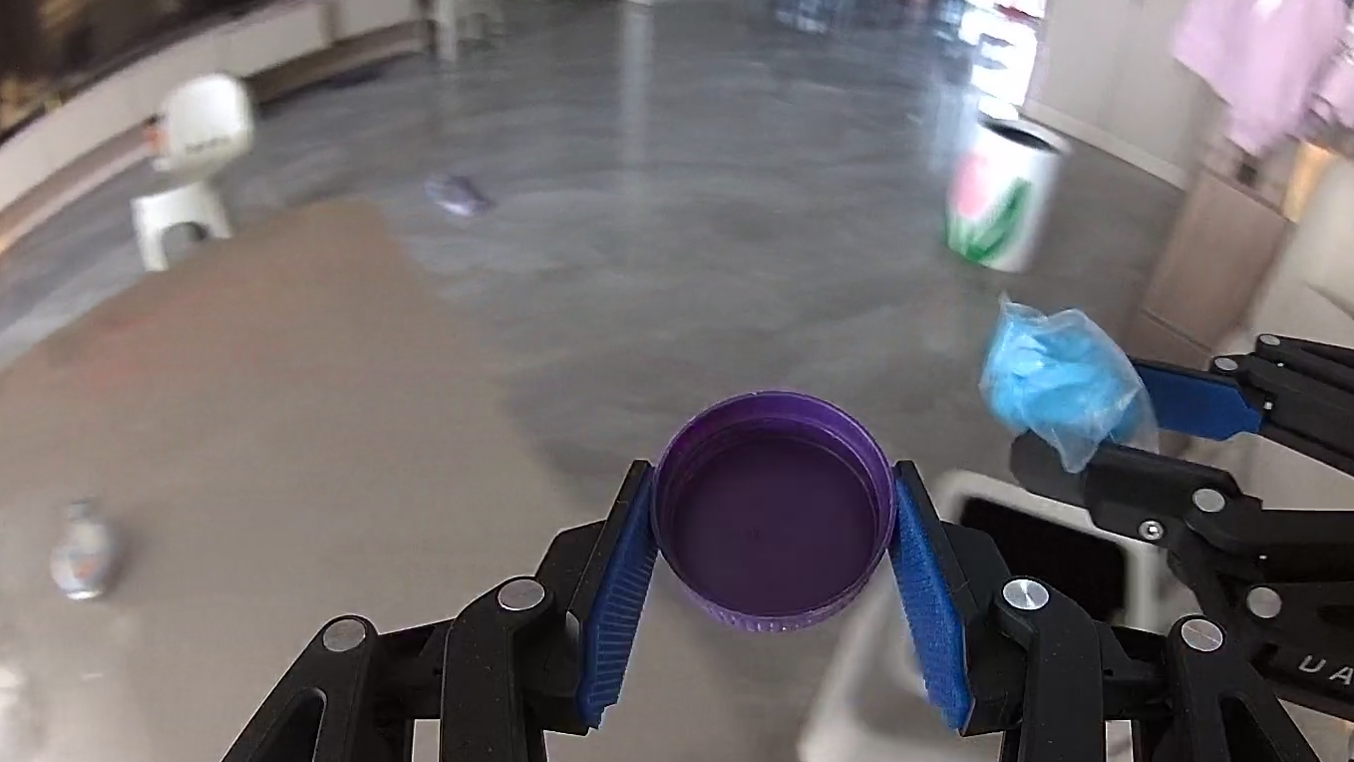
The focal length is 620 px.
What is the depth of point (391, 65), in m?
2.246
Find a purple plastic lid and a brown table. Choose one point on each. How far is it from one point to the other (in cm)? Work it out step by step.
Purple plastic lid: at (773, 523), depth ≈ 11.9 cm
Brown table: at (265, 423), depth ≈ 28.3 cm
Difference in the image plane ≈ 31.3 cm
Depth difference = 28.3 - 11.9 = 16.4 cm
Straight-line distance = √(difference in the image plane² + depth difference²) = √(31.3² + 16.4²) = 35.3 cm
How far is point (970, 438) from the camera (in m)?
0.904
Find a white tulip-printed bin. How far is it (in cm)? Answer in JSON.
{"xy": [1004, 198], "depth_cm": 120.6}
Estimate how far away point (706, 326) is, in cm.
104.4
